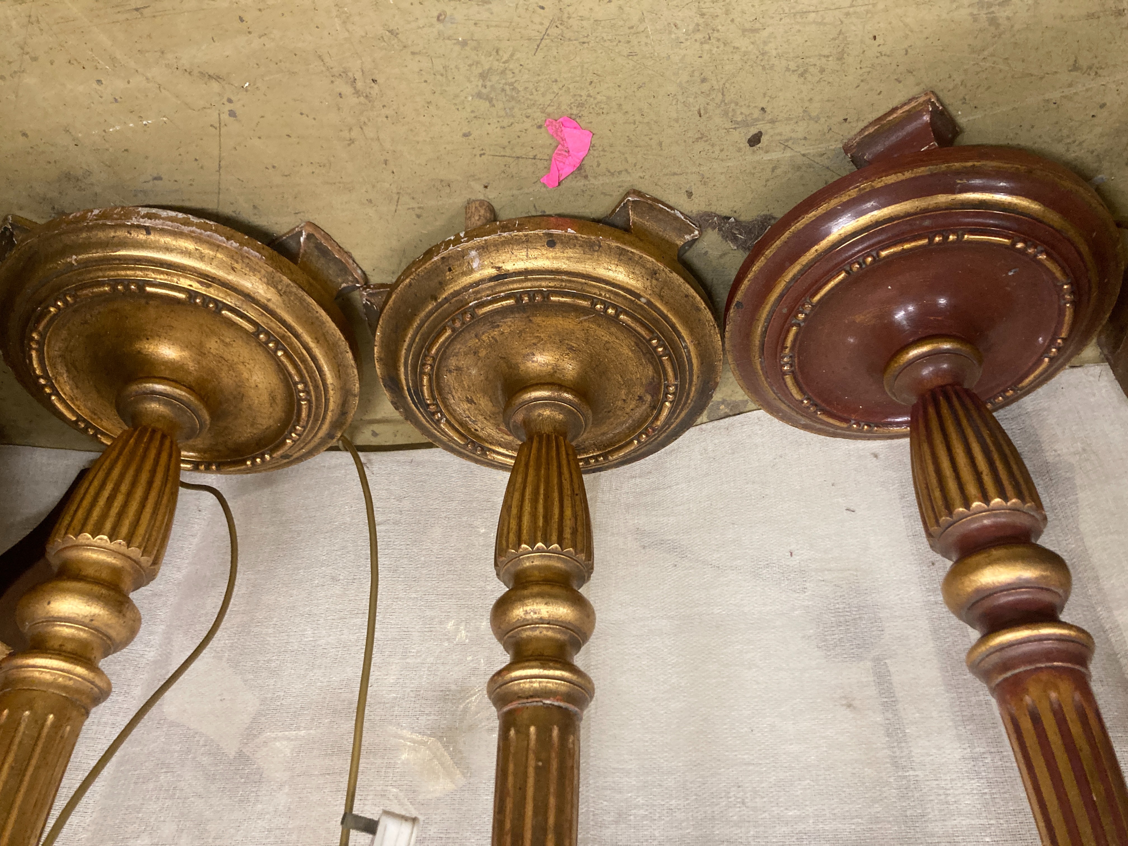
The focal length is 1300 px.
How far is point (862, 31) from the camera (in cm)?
89.3
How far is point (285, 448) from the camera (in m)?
1.085
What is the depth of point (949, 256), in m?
0.921
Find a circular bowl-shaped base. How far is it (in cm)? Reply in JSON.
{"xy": [548, 336], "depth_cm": 100.5}
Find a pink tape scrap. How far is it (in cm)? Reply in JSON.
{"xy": [565, 149], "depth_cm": 96.0}
